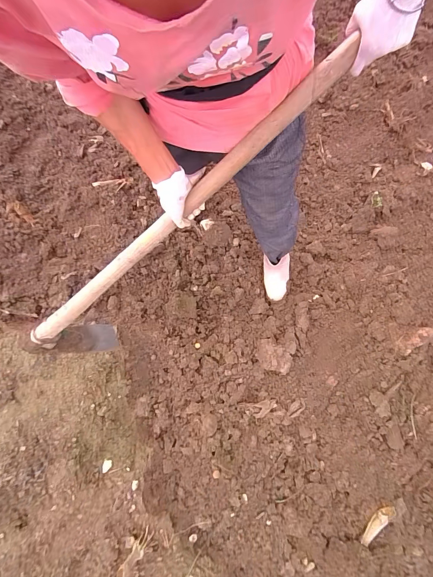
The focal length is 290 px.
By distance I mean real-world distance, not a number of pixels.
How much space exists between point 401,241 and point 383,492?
89.9 centimetres

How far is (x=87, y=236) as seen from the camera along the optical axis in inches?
48.31

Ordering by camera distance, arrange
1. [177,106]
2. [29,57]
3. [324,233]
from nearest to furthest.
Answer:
[29,57], [177,106], [324,233]

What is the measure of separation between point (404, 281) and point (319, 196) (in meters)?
0.482

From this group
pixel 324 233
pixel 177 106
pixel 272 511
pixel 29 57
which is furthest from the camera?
pixel 324 233

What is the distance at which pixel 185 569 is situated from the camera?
990mm

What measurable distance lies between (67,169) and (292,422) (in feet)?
4.451

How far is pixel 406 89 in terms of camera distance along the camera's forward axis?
124.8 centimetres

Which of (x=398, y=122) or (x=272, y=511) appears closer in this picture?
(x=272, y=511)

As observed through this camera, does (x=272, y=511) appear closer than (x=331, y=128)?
Yes

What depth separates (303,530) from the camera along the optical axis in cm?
94.0

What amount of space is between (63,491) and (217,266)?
0.898 metres

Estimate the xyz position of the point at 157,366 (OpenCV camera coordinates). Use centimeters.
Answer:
(-21.5, 29.4, 116.3)

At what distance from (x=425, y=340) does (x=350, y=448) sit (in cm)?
46.4

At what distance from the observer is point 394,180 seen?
3.946ft

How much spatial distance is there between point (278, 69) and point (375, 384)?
1.046 m

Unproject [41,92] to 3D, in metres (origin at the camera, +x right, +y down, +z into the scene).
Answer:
(-0.794, -0.917, 1.389)

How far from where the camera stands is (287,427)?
3.359ft

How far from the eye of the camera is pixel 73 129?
1297mm

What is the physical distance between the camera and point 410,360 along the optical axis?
3.392ft

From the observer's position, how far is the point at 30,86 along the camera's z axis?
139.7 centimetres

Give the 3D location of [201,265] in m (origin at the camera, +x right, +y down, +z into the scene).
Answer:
(-0.050, -0.097, 1.174)

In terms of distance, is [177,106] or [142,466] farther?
[142,466]
